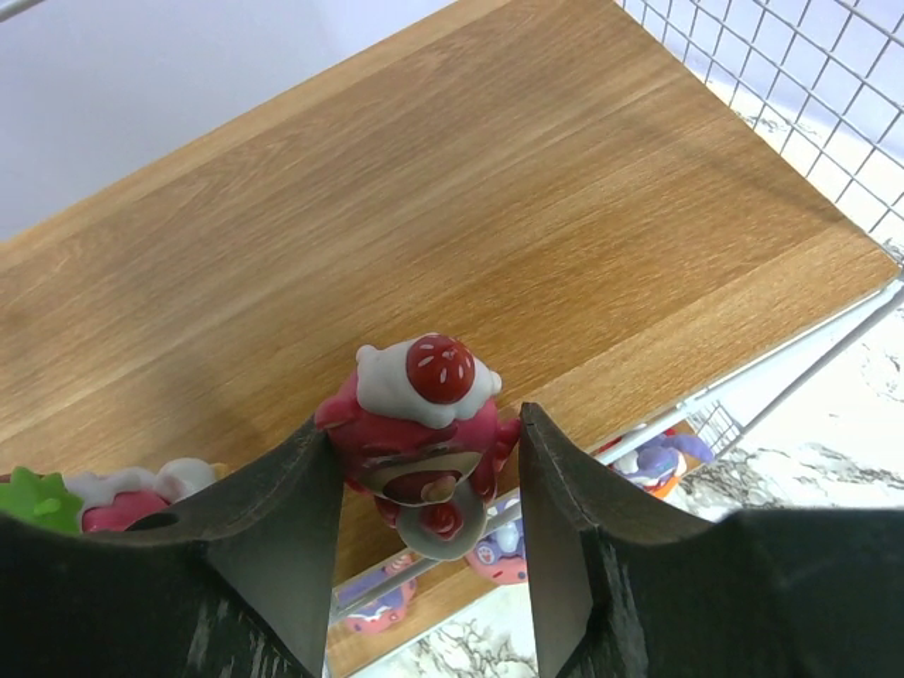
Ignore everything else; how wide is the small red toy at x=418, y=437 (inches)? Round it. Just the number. 2
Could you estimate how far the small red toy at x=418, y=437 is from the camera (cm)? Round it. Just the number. 12
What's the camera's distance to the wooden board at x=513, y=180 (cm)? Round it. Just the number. 19
